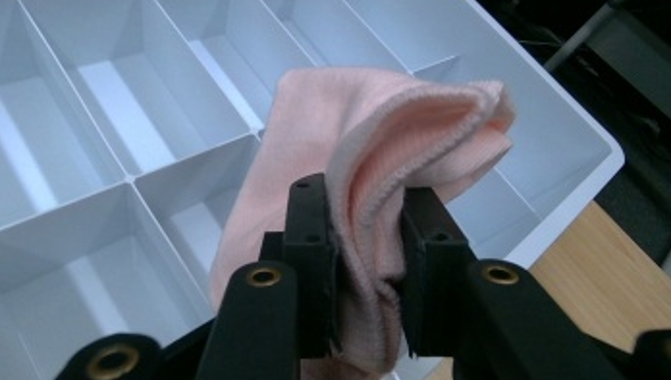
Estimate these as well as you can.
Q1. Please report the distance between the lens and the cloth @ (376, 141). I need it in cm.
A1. 8.4 cm

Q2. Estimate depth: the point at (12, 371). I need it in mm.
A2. 127 mm

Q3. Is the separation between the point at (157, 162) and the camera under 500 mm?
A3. Yes

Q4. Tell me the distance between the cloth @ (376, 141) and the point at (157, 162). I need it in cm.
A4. 17.6 cm

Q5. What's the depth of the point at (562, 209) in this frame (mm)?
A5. 204 mm

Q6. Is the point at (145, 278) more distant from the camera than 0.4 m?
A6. No

